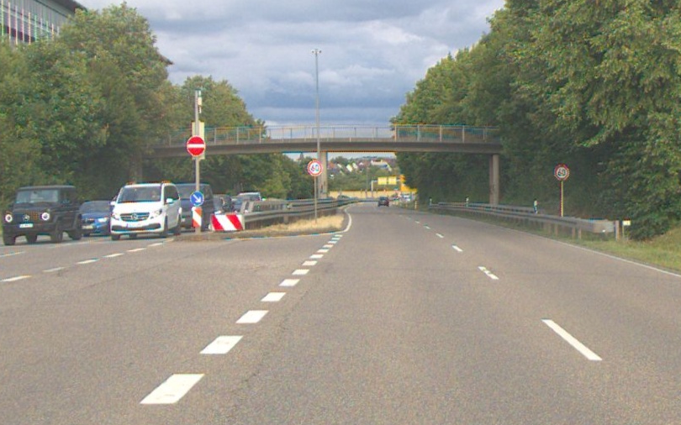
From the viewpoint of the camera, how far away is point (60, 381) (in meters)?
11.2

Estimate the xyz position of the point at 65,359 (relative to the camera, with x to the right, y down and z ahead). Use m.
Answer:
(-2.52, 1.29, 12.68)

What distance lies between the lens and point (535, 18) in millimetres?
47968

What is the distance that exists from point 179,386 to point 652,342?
5.67 m

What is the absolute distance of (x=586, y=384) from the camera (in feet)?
36.0

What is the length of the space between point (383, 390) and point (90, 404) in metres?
2.22

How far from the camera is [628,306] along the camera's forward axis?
18.5 m

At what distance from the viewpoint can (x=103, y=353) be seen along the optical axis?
1320 centimetres

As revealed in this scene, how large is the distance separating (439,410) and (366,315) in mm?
7531

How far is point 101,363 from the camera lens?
12.4 metres

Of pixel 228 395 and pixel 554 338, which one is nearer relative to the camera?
pixel 228 395

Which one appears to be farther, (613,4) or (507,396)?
(613,4)

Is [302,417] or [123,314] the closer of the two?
[302,417]

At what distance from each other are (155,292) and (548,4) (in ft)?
98.4

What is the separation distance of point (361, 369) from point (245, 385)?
3.99ft

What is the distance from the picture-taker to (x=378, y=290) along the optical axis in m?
21.4

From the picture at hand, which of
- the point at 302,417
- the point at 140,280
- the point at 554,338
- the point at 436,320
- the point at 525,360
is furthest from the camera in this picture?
the point at 140,280

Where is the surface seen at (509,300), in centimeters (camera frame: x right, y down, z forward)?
(243, 121, 1951)

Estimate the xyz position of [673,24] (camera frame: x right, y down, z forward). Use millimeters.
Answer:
(11270, -6045, 45231)

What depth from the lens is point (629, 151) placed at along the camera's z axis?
4755 cm

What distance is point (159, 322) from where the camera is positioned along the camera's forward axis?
53.3ft

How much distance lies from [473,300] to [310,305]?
2589 mm

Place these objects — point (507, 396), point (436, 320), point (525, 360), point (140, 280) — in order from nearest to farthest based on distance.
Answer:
point (507, 396) < point (525, 360) < point (436, 320) < point (140, 280)
